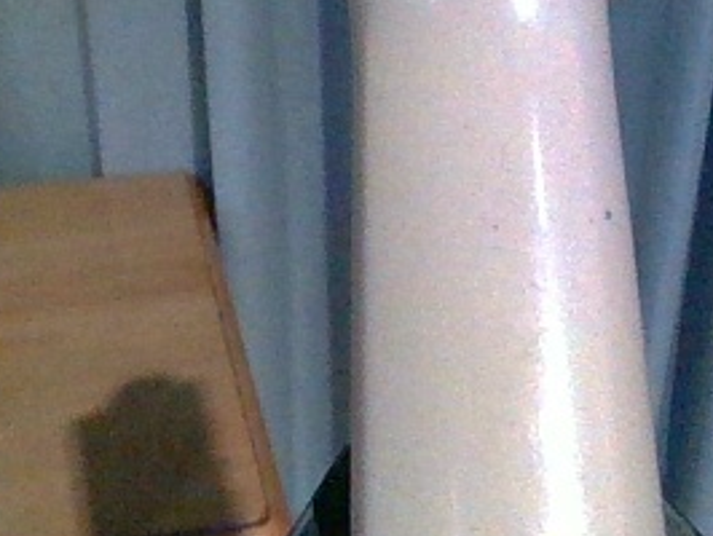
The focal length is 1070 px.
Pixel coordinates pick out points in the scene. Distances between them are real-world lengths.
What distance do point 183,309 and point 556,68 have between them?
572mm

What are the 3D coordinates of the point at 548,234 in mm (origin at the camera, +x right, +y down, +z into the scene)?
(15, -3, 81)

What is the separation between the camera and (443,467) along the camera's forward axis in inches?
2.98

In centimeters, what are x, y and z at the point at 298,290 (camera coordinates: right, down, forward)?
(-4.8, 1.9, 89.9)

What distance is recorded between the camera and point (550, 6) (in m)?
0.088

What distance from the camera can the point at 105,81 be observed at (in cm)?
78.8

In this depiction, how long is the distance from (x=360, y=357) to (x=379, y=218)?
1.1cm

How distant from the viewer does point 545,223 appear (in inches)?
3.18

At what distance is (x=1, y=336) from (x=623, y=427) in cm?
59.0

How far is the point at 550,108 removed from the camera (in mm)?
84

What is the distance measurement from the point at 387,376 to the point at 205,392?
495 mm

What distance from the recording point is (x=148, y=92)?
79.6cm

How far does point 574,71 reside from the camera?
0.285 ft

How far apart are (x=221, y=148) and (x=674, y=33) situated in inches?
14.28

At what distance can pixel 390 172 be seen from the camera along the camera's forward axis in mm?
85

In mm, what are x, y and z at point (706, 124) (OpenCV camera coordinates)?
(288, -118, 866)

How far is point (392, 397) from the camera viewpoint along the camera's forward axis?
79 mm

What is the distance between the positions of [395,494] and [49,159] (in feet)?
2.575
